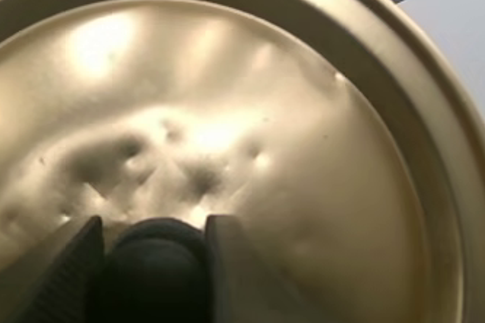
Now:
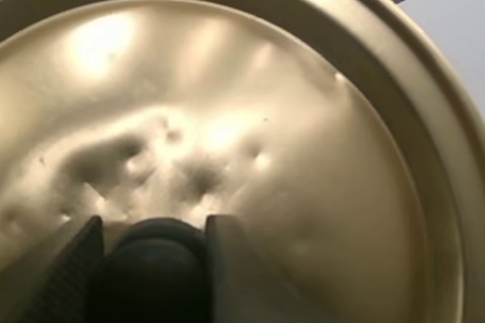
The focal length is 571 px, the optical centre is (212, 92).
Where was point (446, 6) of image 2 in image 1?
[446, 6]
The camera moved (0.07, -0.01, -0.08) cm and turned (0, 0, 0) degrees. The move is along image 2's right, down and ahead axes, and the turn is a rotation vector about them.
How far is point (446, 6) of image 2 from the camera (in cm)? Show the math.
In image 1: (446, 6)
Lens distortion: small
Corrected for the turn = (446, 6) rotated by (0, 0, 0) degrees = (446, 6)
Disparity in x = 446 - 446 = 0 px, too small to triangulate
Depth by eye ~ 88.8 cm
